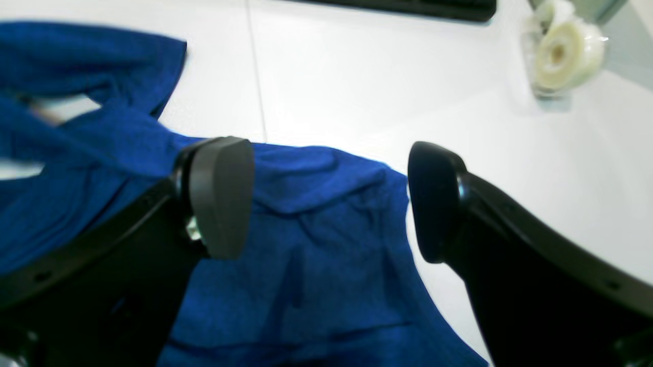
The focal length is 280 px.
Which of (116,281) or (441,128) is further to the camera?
(441,128)

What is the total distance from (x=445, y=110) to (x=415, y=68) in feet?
0.190

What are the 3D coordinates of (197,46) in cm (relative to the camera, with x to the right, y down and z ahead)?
(-14.3, -15.2, 30.9)

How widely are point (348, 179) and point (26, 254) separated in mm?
295

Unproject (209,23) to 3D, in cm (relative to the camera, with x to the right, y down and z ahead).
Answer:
(-13.4, -18.3, 31.8)

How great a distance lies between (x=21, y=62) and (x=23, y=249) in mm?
185

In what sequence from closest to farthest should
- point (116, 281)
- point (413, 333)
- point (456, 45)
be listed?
point (116, 281) → point (413, 333) → point (456, 45)

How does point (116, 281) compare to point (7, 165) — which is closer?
point (116, 281)

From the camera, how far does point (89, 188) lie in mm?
259

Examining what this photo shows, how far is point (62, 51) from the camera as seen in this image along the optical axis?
0.897 feet

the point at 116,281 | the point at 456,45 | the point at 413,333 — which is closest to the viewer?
the point at 116,281

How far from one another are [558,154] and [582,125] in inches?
1.88

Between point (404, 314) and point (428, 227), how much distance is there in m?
0.175

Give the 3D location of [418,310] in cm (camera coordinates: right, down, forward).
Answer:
(7.6, 10.6, 23.3)

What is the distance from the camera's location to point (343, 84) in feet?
0.975

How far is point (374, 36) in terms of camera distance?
0.316 metres

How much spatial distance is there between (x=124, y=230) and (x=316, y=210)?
0.201m

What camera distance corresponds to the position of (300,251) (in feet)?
0.820

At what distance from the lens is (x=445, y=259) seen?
0.084 metres

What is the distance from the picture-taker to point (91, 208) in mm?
254

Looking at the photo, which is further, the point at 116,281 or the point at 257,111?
the point at 257,111

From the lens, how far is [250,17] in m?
0.321

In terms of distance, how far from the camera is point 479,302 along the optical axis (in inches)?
2.78
